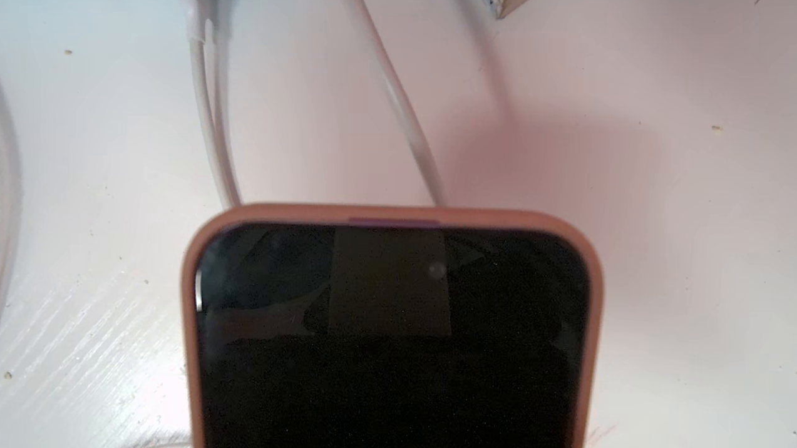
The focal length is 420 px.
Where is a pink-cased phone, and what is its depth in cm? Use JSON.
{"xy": [389, 433], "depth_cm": 8.3}
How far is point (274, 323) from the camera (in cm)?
7.7
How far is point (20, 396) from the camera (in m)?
0.173
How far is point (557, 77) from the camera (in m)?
0.165
